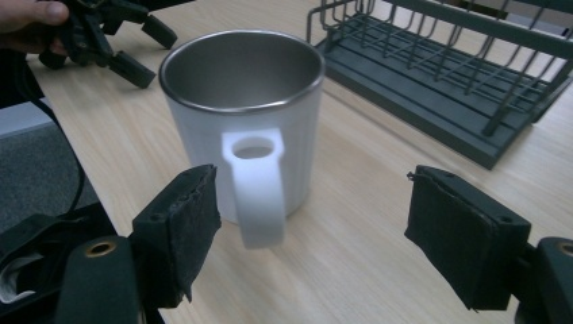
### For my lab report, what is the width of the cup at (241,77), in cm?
roughly 8.0 centimeters

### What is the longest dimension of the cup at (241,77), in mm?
I'd put the cup at (241,77) at 125 millimeters.

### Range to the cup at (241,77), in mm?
That's 192 millimeters.

